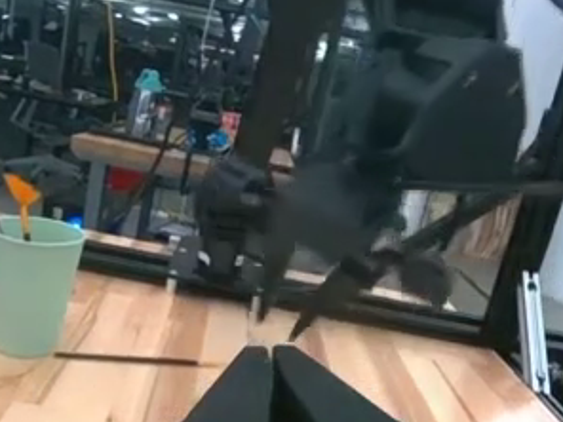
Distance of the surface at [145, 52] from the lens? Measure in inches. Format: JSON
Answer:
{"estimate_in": 162.0}
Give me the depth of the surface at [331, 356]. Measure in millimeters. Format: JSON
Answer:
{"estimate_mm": 653}
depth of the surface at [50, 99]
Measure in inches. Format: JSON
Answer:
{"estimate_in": 144.1}
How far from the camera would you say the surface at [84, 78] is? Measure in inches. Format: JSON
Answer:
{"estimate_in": 152.3}
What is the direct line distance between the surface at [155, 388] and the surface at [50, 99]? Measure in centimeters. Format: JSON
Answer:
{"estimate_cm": 351.2}
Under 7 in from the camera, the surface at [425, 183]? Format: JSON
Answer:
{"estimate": false}
